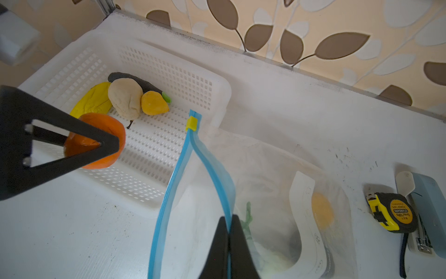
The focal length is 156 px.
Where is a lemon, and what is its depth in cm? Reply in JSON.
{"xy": [153, 102], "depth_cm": 35.1}
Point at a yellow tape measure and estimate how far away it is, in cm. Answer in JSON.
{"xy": [393, 212], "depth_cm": 30.7}
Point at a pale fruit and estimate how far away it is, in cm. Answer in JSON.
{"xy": [124, 98], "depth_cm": 33.2}
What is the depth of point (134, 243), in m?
0.290
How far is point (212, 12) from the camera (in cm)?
45.9
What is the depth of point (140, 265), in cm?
27.9
